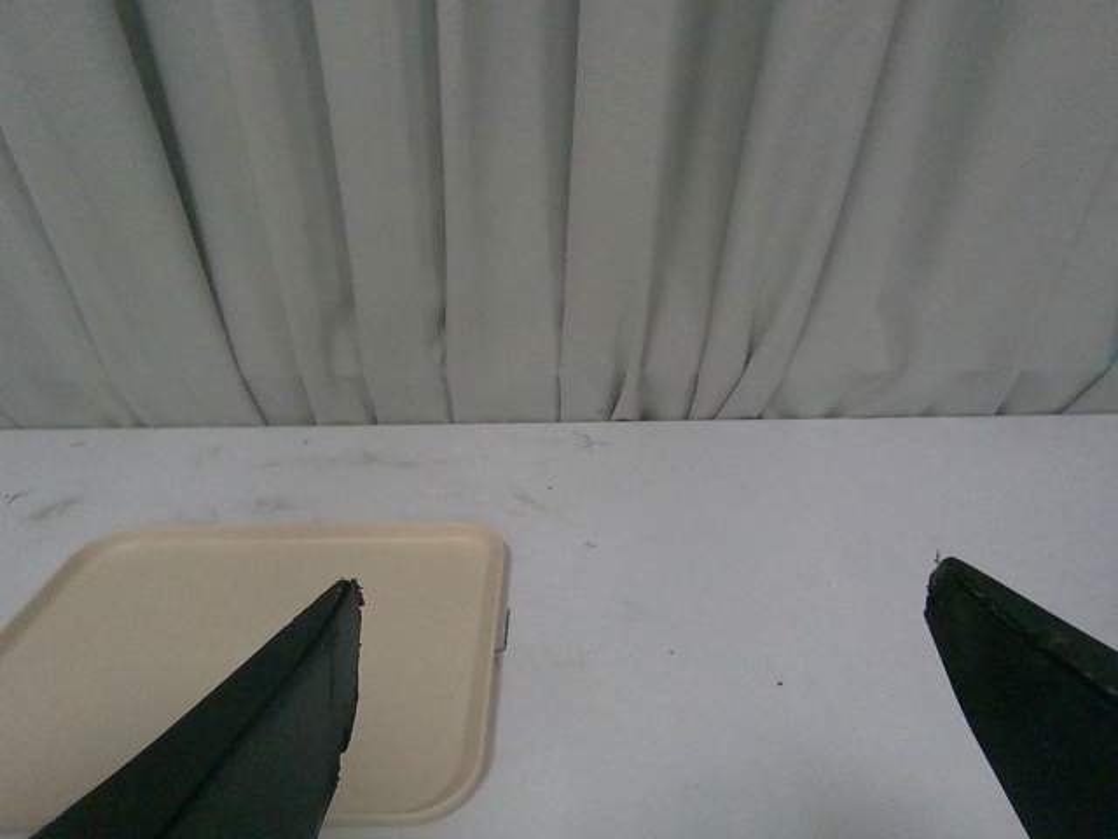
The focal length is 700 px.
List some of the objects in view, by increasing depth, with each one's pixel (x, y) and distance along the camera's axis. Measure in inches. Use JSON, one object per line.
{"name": "beige plastic tray", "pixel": [135, 628], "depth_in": 17.2}
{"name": "gray curtain", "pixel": [213, 212], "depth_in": 20.7}

